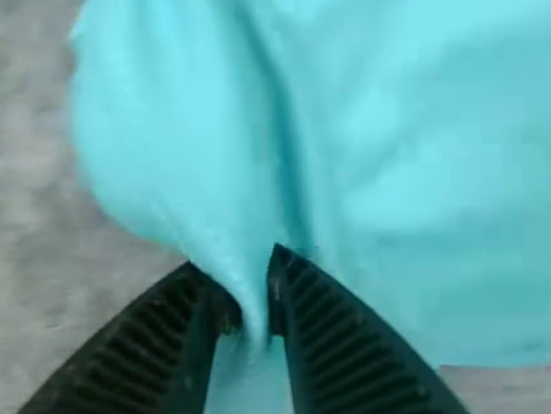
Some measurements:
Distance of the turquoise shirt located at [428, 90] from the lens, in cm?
Looks like 14.6 centimetres.
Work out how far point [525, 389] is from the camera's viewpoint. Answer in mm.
Approximately 199 millimetres.
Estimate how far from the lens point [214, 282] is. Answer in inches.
4.8 inches from the camera.
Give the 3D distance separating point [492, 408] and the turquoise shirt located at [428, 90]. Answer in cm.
Straight line: 11.7 centimetres.
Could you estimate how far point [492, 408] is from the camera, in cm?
Close to 20.2 centimetres.
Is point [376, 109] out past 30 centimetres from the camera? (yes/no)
No.
